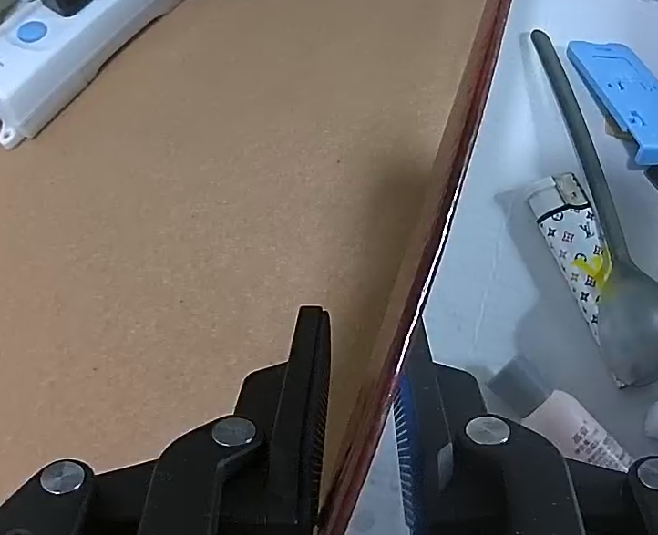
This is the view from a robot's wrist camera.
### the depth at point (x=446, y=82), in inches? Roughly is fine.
9 in

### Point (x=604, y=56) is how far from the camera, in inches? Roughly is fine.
9 in

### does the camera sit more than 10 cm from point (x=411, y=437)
no

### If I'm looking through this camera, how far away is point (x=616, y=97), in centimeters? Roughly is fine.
20 cm

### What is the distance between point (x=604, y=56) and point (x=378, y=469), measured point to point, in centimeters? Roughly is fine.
20 cm

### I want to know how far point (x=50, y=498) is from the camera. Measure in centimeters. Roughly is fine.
7 cm

